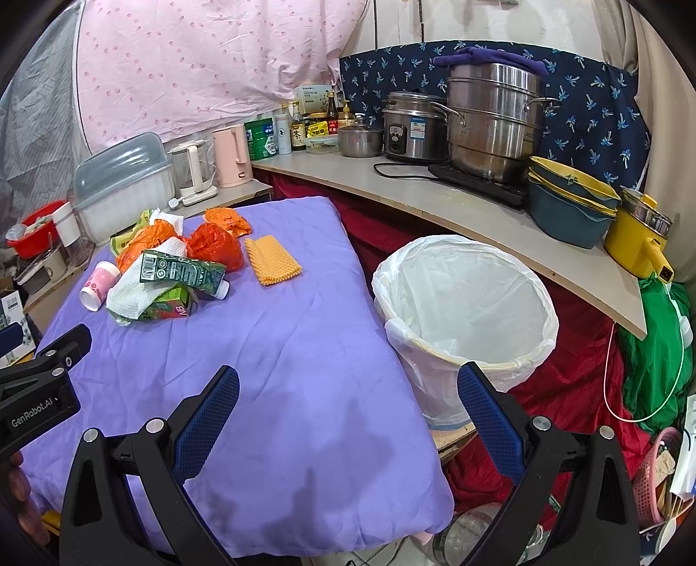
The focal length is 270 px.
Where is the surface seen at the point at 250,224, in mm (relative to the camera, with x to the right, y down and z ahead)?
(-219, -151, 556)

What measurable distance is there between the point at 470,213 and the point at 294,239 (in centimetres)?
36.1

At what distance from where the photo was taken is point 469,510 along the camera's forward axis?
0.558 meters

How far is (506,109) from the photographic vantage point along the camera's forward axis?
1.435ft

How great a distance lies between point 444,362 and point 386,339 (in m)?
0.079

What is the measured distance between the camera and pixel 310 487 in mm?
182

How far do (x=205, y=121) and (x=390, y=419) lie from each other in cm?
122.7

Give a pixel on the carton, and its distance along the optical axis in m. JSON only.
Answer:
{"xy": [183, 270], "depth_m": 0.303}

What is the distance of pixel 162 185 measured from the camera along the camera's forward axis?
70.1cm

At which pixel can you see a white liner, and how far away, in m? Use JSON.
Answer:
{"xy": [466, 296], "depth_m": 0.459}

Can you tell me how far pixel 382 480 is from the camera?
0.618ft

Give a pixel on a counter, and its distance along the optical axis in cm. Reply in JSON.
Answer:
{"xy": [435, 196], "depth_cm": 57.8}

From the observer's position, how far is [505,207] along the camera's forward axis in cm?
55.2

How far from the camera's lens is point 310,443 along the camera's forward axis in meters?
0.214

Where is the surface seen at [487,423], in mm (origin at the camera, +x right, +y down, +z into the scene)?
(49, 46, 79)

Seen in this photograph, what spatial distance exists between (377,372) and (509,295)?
27.1 cm

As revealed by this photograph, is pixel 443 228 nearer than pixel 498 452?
No

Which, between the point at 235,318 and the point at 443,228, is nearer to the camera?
the point at 235,318

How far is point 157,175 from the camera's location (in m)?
0.667

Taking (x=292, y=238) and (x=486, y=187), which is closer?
(x=292, y=238)
